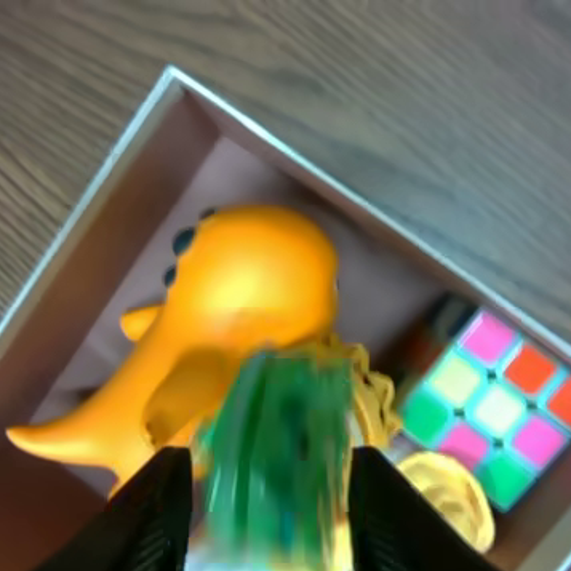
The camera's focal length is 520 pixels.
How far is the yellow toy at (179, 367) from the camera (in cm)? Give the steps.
Physical size ≈ 13.0 cm
Opposite edges: (91, 464), (312, 224)
Size in the image = sqrt((312 - 91)^2 + (464 - 224)^2) = 326 px
Distance from the camera = focal length * physical size / size in the image = 520 * 13.0 / 326 = 20.7 cm
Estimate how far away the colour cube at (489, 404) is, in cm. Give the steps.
Physical size ≈ 5.6 cm
Opposite edges: (435, 360), (554, 457)
Size in the image = sqrt((554 - 435)^2 + (457 - 360)^2) = 154 px
Distance from the camera = focal length * physical size / size in the image = 520 * 5.6 / 154 = 18.9 cm
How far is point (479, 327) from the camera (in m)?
0.19
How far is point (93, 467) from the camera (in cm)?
26.8
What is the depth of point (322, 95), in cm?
24.4
